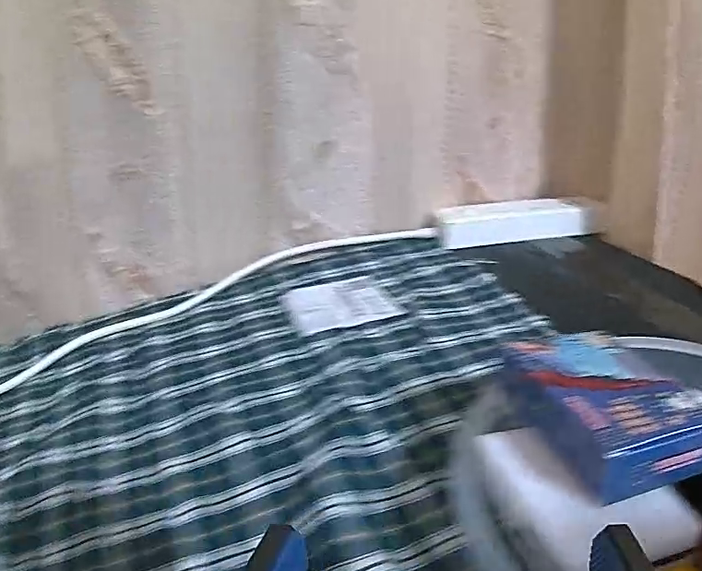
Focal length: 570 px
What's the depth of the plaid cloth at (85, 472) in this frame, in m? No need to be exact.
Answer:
0.30 m
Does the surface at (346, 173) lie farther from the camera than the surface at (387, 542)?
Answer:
Yes
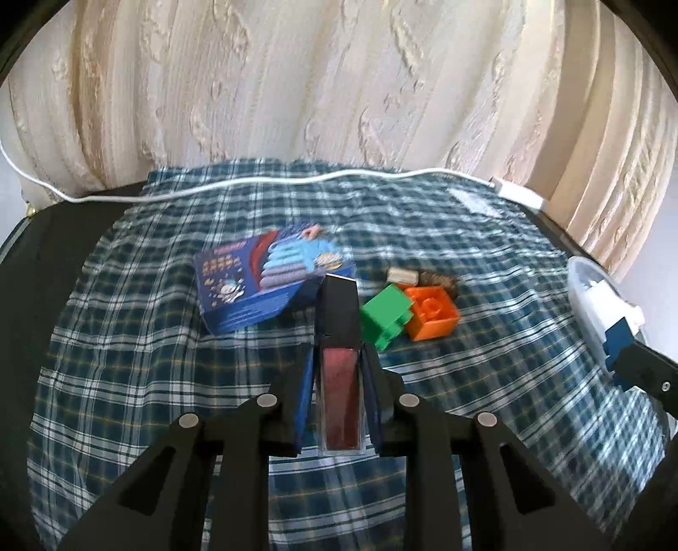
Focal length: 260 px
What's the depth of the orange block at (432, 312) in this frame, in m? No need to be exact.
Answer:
0.16 m
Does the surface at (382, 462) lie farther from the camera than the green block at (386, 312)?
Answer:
No
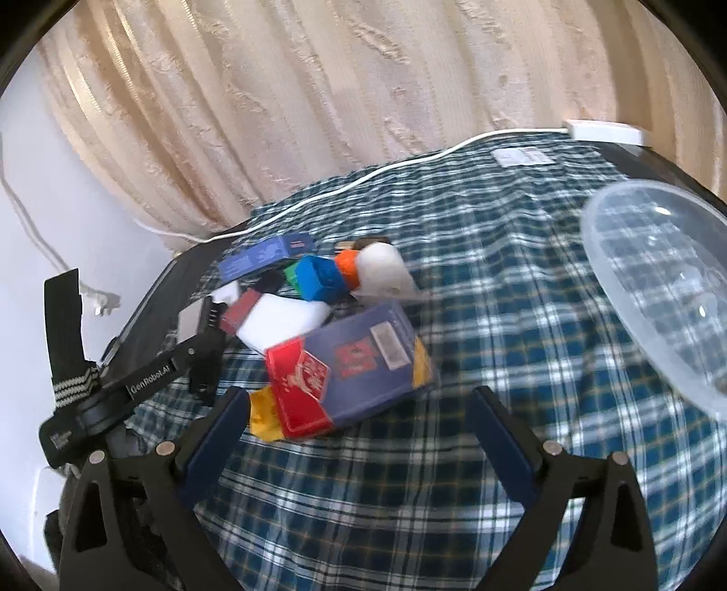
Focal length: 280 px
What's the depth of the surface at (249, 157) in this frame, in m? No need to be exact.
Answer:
0.46 m
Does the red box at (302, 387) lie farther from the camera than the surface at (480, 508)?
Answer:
Yes
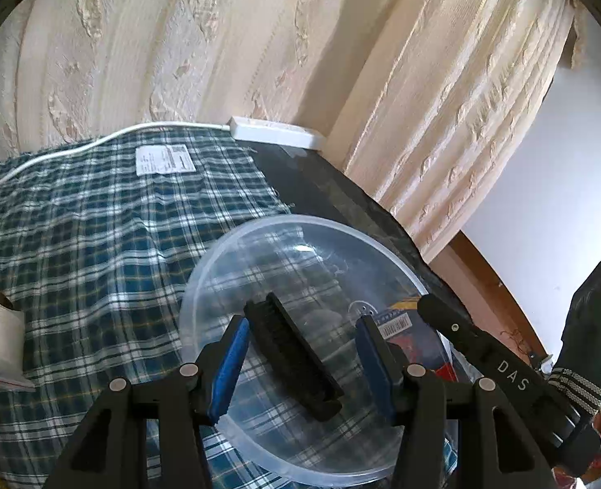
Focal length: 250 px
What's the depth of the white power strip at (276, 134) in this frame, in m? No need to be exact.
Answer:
0.42 m
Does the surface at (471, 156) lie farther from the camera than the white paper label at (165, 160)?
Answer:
Yes
